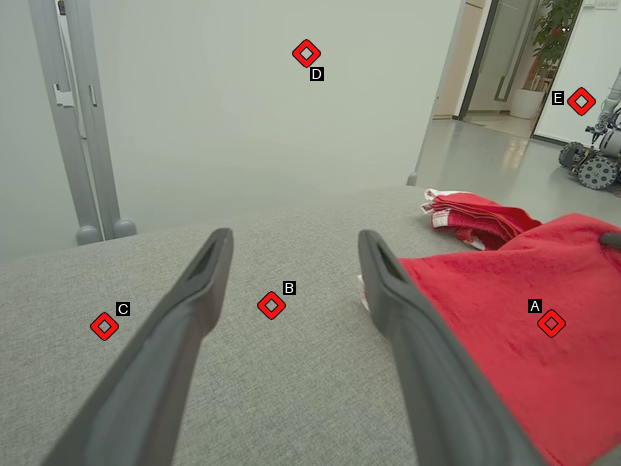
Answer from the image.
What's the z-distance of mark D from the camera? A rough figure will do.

72 cm

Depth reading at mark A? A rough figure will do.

27 cm

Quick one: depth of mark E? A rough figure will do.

314 cm

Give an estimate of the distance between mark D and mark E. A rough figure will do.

369 cm

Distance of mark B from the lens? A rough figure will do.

28 cm

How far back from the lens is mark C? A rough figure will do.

24 cm

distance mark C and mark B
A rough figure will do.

13 cm

